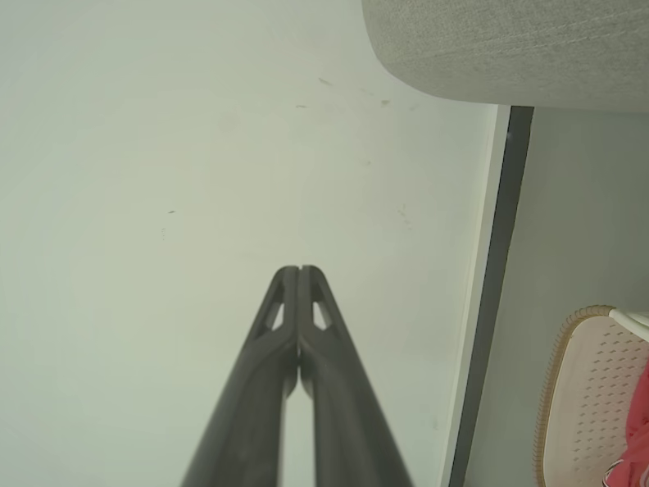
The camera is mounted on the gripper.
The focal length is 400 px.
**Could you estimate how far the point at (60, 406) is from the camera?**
72.3 cm

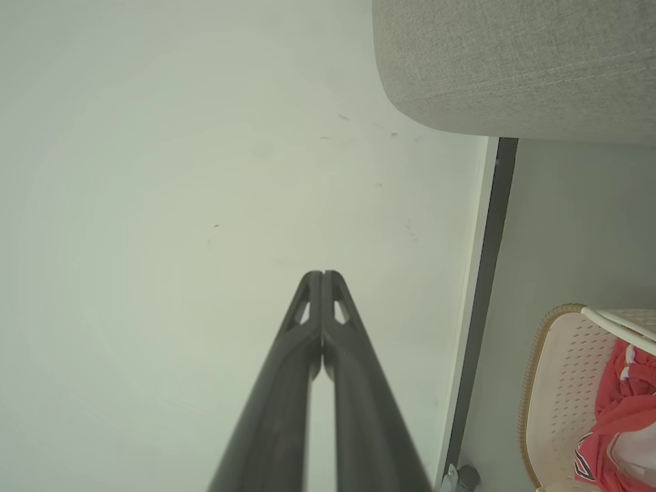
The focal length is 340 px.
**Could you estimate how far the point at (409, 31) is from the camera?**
31.2 cm

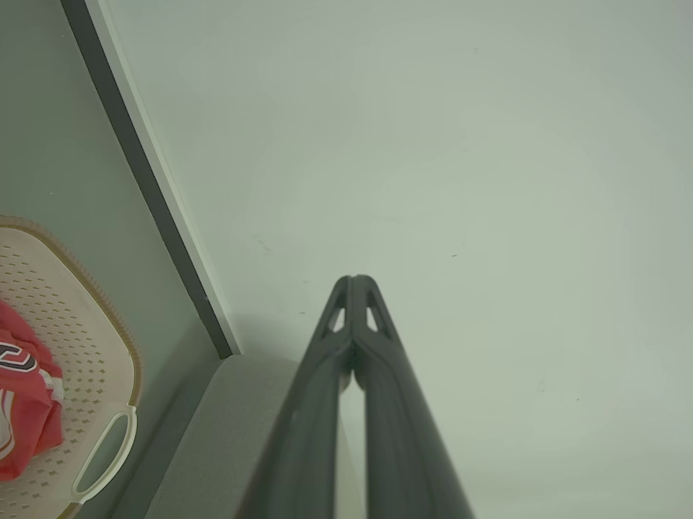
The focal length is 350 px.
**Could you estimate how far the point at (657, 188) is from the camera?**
53.9 cm

